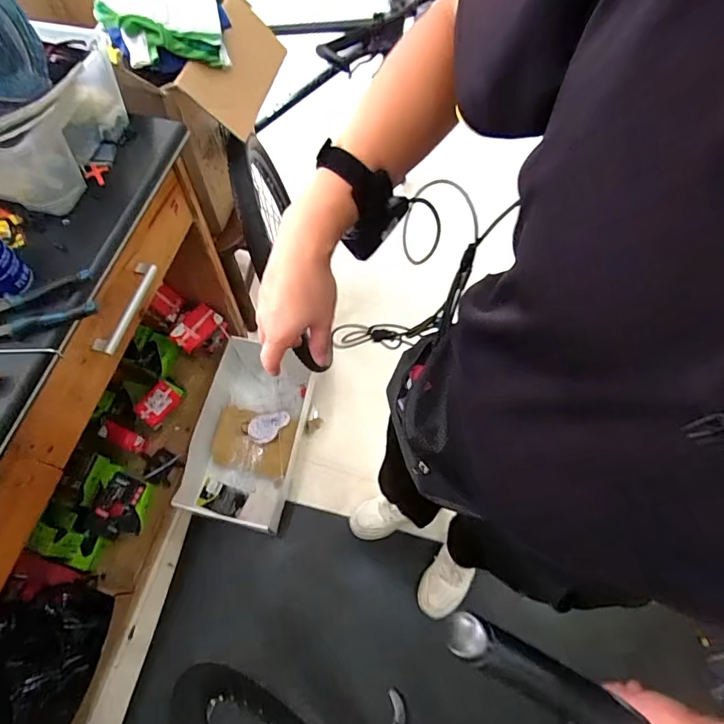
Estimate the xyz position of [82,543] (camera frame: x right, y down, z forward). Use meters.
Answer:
(-0.722, 0.467, 1.139)

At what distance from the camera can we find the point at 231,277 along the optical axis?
1.33 meters

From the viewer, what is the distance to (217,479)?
1.36 metres

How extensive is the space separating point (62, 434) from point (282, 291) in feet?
1.79

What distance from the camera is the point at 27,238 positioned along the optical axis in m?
0.66

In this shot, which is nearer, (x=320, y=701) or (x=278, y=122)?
(x=320, y=701)

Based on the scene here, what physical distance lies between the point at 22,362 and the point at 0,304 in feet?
0.32

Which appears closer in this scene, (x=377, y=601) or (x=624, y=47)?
(x=624, y=47)

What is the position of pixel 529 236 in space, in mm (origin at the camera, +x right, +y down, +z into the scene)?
(94, -73, 276)

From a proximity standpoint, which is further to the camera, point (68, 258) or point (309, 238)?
point (68, 258)

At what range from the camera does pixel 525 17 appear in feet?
0.89

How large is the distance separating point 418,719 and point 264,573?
0.52m

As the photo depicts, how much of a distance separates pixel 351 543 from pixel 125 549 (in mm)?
622

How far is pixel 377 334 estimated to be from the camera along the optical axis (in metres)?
0.78

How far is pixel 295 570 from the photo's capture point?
1337mm

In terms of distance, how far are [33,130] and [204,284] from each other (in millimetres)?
697

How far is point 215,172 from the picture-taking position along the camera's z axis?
1.15 meters

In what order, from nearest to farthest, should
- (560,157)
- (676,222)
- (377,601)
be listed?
(676,222)
(560,157)
(377,601)

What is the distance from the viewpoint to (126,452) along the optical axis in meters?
1.24

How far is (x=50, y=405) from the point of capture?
0.69 m

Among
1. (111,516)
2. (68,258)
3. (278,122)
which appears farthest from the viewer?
(278,122)

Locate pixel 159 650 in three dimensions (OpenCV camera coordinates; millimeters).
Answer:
(-539, 757, 1192)

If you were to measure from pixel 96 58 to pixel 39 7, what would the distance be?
0.70 meters
